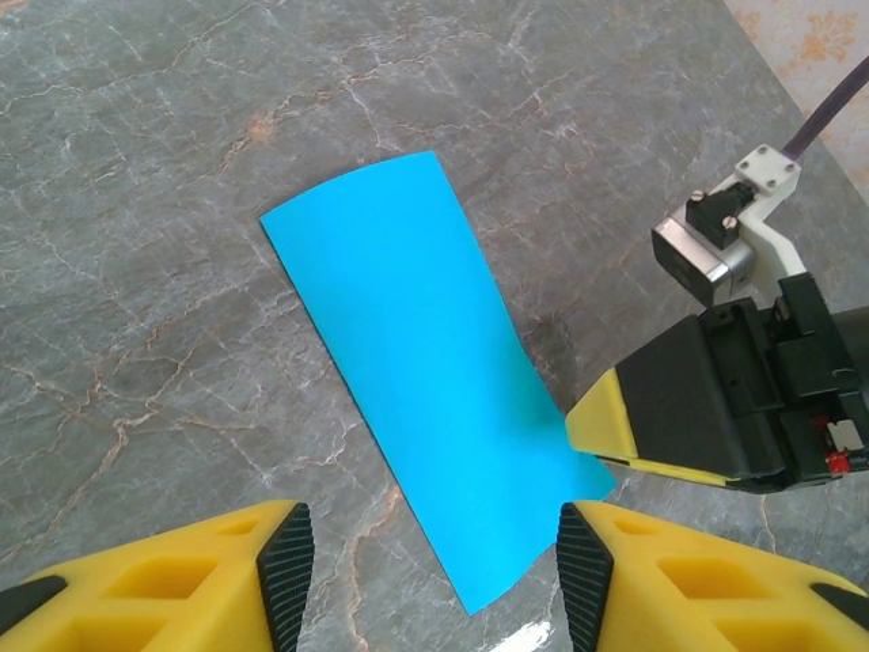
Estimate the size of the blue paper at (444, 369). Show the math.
True size ≈ 20.0 cm
Endpoints: (341, 177), (543, 552)
Apparent size = √((543 - 341)² + (552 - 177)²) = 426 px
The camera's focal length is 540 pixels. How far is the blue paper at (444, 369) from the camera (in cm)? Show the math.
Distance from the camera = focal length · true size / apparent size = 540 · 20.0 / 426 = 25.4 cm
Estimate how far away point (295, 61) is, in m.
0.285
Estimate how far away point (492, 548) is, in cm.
22.6
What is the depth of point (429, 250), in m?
0.273
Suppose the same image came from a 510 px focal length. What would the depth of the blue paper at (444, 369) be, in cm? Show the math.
Distance from the camera = focal length · true size / apparent size = 510 · 20.0 / 426 = 23.9 cm
